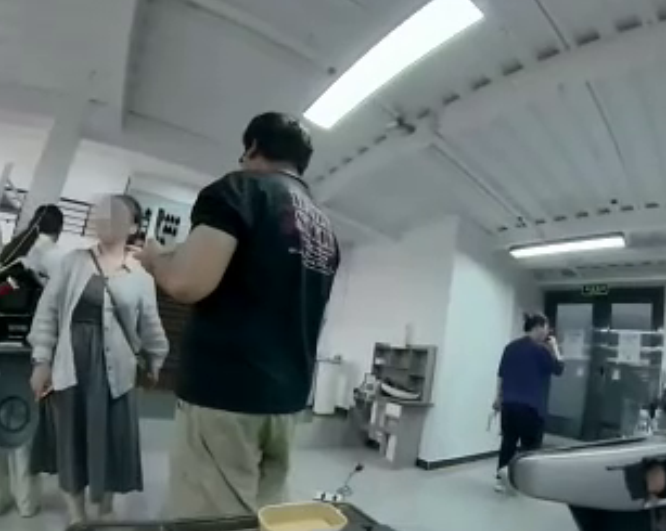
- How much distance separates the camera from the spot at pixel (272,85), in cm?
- Roughly 248.4 cm
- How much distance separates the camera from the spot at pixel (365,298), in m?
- Roughly 4.528 m
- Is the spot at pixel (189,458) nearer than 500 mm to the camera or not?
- No
